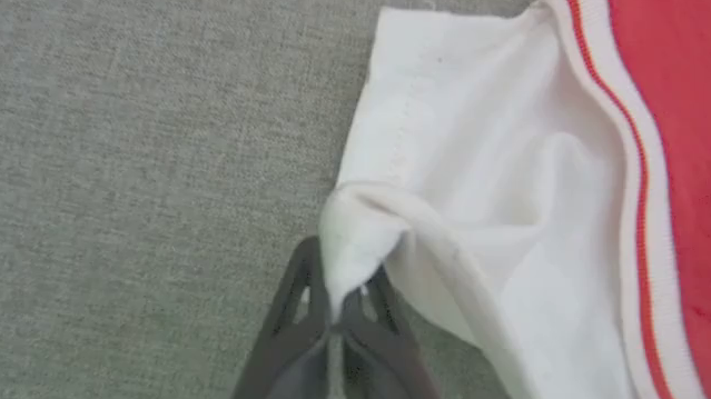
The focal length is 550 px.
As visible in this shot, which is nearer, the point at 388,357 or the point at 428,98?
the point at 388,357

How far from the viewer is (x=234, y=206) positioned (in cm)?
12.9

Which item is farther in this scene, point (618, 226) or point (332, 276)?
point (618, 226)

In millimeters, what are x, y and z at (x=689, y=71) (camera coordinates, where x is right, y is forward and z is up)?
(96, 163, 37)

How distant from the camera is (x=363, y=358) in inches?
2.91

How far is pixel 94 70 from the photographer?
0.432 ft

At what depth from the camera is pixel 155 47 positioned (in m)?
0.136

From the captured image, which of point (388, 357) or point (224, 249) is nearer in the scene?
point (388, 357)

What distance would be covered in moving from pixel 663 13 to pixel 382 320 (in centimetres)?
14.2

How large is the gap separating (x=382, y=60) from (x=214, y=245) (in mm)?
63

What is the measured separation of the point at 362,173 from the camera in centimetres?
13.0

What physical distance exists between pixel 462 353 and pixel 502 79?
7.0 cm

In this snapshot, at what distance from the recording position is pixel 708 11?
0.175m

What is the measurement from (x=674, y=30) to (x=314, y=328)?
15.1 centimetres

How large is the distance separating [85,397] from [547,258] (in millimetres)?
111

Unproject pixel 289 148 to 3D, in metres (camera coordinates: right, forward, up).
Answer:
(-0.017, 0.135, 0.013)

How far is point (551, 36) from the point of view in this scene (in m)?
0.146

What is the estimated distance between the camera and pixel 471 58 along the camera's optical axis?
145 mm

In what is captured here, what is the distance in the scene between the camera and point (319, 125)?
139 millimetres

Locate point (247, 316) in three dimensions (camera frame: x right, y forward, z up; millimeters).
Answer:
(-25, 123, -27)

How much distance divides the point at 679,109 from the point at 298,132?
0.341ft
